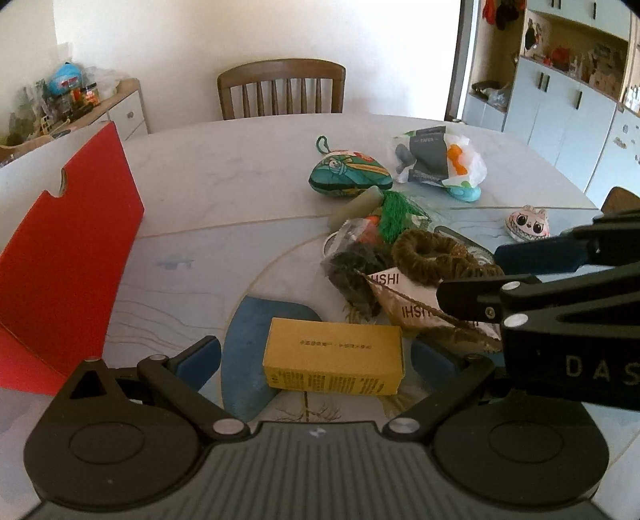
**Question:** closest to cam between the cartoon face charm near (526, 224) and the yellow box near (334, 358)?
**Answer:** the yellow box

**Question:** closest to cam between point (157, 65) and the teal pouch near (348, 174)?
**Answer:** the teal pouch near (348, 174)

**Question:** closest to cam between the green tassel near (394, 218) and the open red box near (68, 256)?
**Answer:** the open red box

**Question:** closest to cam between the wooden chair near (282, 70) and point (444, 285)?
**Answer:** point (444, 285)

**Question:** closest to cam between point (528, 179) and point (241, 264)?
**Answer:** point (241, 264)

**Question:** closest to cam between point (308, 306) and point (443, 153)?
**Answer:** point (308, 306)

